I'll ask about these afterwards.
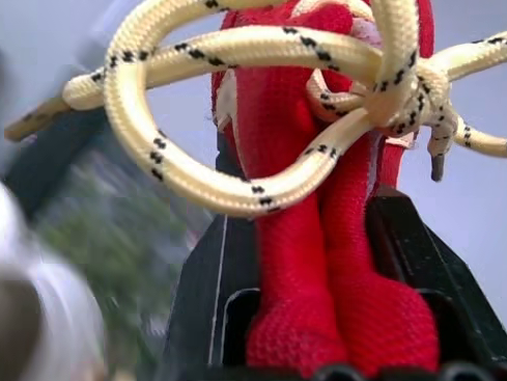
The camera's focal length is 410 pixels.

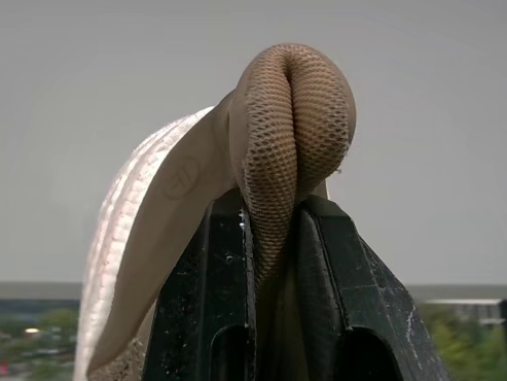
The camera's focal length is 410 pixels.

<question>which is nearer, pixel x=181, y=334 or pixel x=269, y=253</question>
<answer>pixel x=181, y=334</answer>
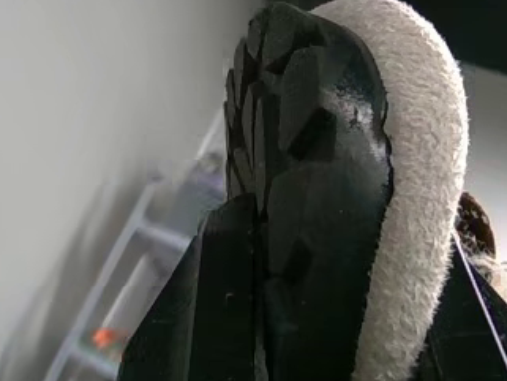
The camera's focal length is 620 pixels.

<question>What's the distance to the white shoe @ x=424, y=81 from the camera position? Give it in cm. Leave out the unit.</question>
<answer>6.8</answer>
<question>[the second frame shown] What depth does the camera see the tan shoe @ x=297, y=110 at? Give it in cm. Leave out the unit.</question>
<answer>7.7</answer>
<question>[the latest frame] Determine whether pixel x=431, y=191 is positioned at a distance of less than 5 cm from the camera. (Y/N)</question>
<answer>N</answer>
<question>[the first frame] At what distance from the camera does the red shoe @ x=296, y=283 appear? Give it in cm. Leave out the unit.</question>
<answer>5.7</answer>
